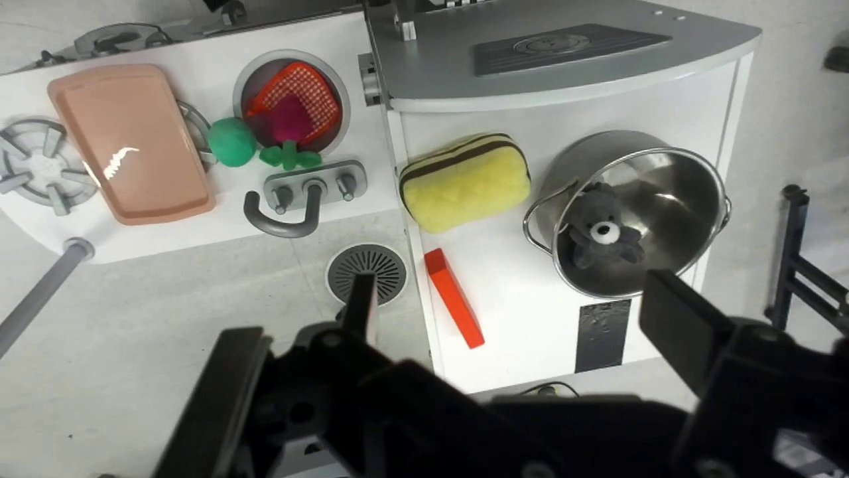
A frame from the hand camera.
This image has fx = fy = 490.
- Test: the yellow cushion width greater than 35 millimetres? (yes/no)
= yes
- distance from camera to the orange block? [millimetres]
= 387
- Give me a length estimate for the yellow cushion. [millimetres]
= 84
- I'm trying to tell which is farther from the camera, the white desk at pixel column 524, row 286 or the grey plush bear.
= white desk
